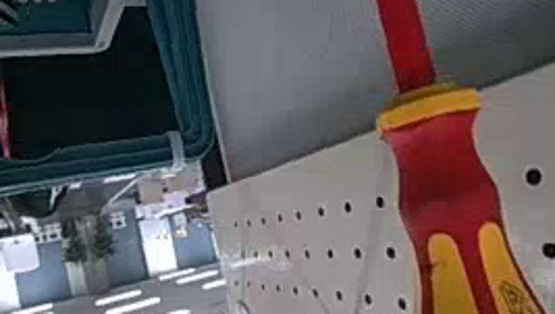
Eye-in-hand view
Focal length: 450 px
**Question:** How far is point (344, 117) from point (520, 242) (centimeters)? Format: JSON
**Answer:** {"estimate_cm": 15.4}

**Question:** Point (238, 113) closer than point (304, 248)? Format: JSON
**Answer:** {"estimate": false}

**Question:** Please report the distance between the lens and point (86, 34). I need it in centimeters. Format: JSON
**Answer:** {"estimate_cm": 31.9}

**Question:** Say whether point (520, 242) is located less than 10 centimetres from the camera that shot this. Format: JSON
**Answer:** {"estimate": false}

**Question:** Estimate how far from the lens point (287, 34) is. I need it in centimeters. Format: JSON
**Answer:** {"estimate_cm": 36.4}

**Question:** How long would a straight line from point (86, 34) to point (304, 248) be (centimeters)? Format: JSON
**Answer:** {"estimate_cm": 22.0}

